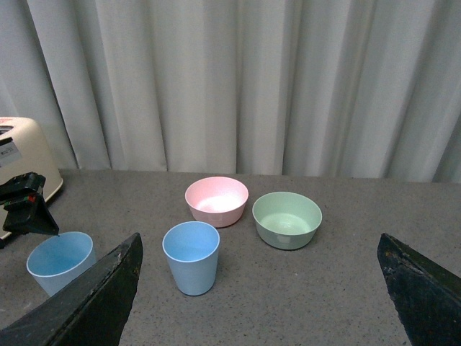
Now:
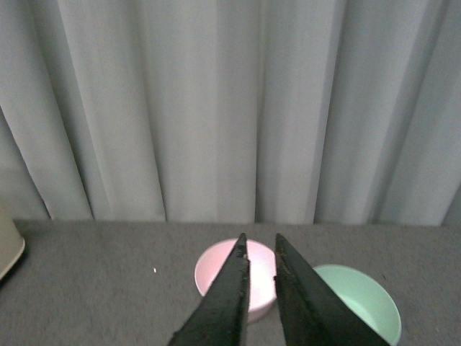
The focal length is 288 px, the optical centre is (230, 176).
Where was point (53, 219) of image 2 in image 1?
[81, 169]
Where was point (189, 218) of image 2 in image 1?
[185, 169]
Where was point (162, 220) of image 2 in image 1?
[164, 169]
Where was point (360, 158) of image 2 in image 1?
[315, 122]
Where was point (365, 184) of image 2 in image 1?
[319, 142]
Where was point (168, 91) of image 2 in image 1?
[169, 67]
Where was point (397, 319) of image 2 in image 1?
[319, 219]
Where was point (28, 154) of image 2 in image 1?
[67, 113]
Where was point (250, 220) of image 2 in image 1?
[232, 170]
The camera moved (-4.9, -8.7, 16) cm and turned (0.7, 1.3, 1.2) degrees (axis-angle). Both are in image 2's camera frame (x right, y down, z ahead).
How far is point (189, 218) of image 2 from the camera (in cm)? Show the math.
Same point in image 1: (185, 169)
Lens distortion: small
Without the rotation = (185, 169) rotated by (-0.7, -1.3, -1.2) degrees = (178, 174)
Shift in y = 174 - 218 = -44 px
Pixels from centre = 174 - 176 = -2 px
Depth = (focal length × move down - pixels from centre × move ahead) / shift = (288 × (-8.7) - (-2) × 16) / (-44) = (-2505.6 - (-32)) / (-44) = -2473.6 / (-44) = 56.2 cm
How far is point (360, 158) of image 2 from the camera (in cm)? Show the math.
Same point in image 1: (315, 122)
Lens distortion: small
Without the rotation = (315, 122) rotated by (-0.7, -1.3, -1.2) degrees = (307, 124)
Shift in x = 307 - 360 = -53 px
Pixels from centre = 307 - 230 = 77 px
Depth = (focal length × move right - pixels from centre × move ahead) / shift = (288 × (-4.9) - 77 × 16) / (-53) = (-1411.2 - 1232) / (-53) = -2643.2 / (-53) = 49.9 cm
